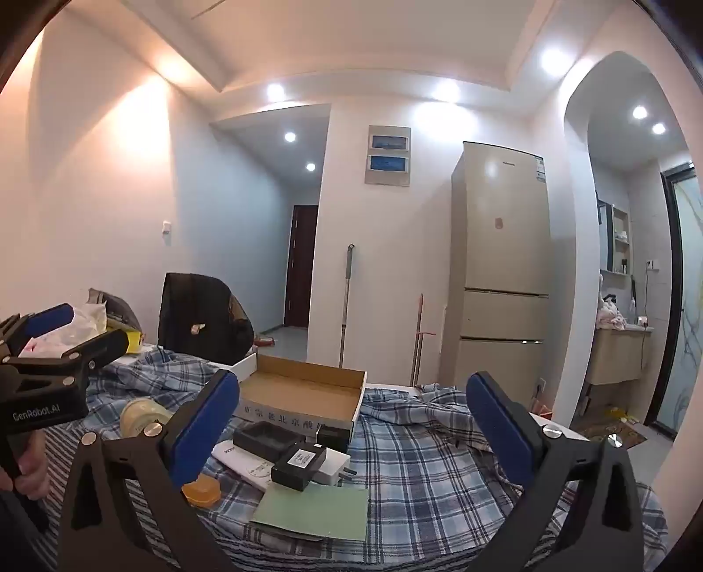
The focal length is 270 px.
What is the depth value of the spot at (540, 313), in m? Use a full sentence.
By my estimate, the spot at (540, 313) is 1.19 meters from the camera.

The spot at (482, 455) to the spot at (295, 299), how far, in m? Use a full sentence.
The distance of the spot at (482, 455) from the spot at (295, 299) is about 4.47 meters.

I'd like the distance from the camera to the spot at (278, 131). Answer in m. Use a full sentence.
In camera coordinates, the spot at (278, 131) has a depth of 2.44 meters.

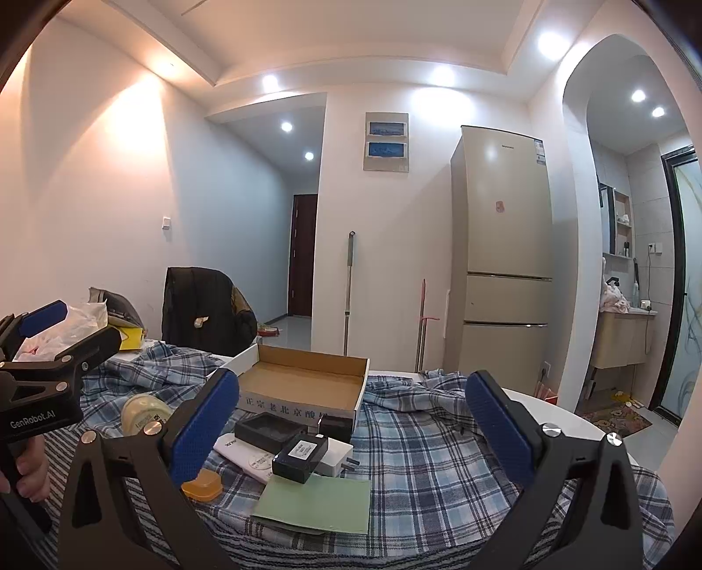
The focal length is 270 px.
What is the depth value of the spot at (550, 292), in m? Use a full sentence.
By my estimate, the spot at (550, 292) is 1.15 meters from the camera.

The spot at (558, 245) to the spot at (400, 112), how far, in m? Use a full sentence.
The distance of the spot at (558, 245) from the spot at (400, 112) is about 1.48 meters.

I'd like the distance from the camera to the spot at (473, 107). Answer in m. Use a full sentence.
In camera coordinates, the spot at (473, 107) has a depth of 1.57 meters.

